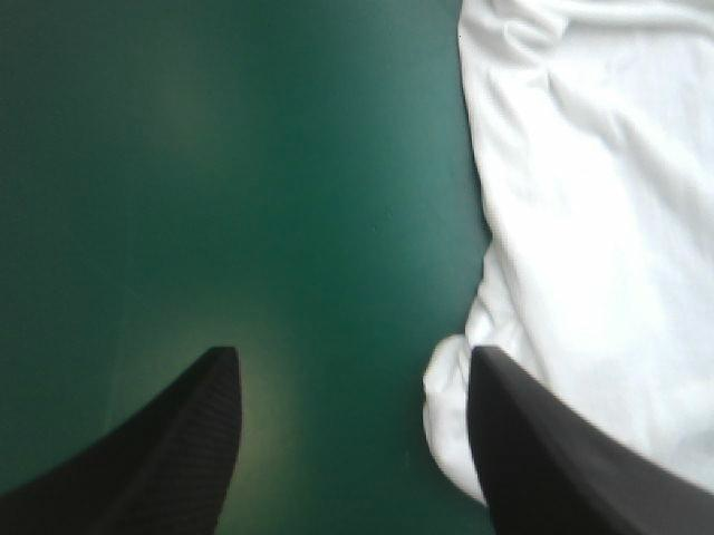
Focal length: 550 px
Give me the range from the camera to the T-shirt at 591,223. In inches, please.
12.4
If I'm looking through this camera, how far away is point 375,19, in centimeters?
35.9
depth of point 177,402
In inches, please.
3.6
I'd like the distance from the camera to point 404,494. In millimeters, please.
305
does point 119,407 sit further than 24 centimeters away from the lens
Yes
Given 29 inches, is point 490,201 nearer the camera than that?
Yes
